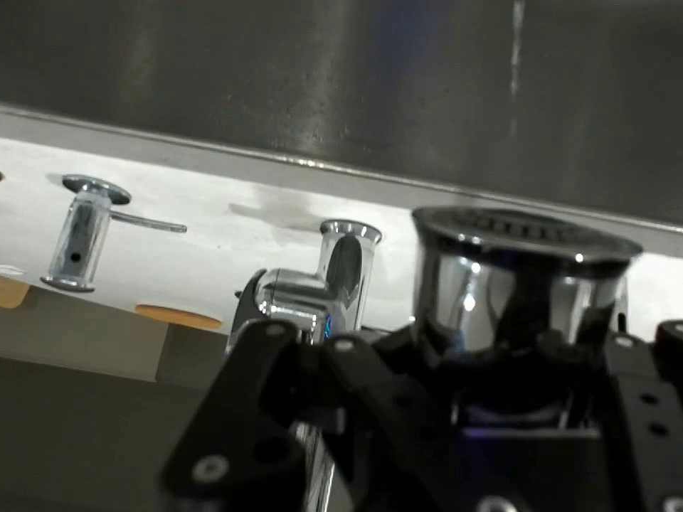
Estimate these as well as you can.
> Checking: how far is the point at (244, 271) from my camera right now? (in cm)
62.0 centimetres
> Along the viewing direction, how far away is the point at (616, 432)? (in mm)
84 millimetres
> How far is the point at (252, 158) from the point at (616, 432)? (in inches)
12.3 inches
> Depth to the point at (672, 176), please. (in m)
0.377 metres
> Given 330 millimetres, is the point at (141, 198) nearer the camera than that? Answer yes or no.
No
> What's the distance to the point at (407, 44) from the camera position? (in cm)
37.5 centimetres
